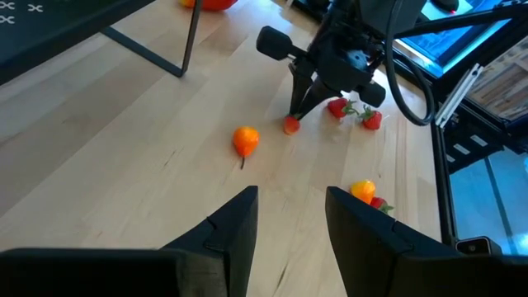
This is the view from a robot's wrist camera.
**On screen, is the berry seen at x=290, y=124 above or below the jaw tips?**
above

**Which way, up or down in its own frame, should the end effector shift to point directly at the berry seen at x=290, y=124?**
down

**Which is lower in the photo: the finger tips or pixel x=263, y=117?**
the finger tips

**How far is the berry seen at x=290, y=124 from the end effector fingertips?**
11.1 in

